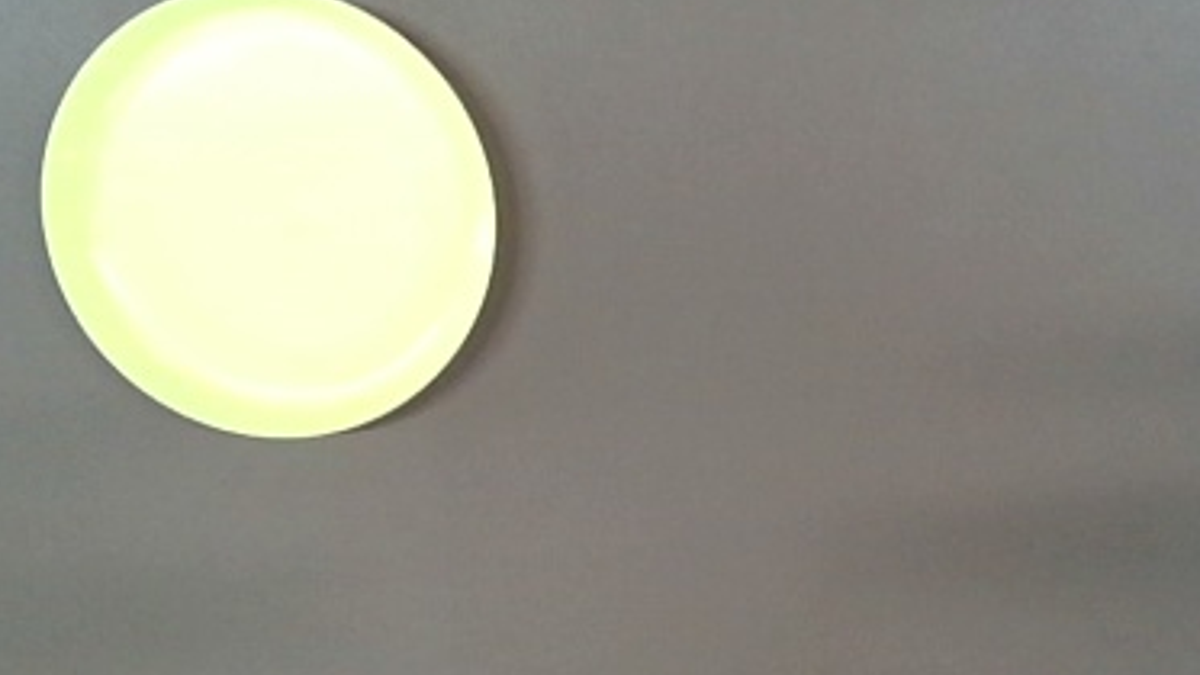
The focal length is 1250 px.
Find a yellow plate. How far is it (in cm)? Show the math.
Location: (268, 191)
Edge pixels: (43, 210), (493, 210)
Apparent span = 493 - 43 = 450 px
True span: about 18.5 cm
Depth = focal length * true span / apparent span = 1250 * 18.5 / 450 = 51.4 cm
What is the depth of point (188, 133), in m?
0.51
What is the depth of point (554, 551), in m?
0.56
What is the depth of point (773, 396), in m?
0.54
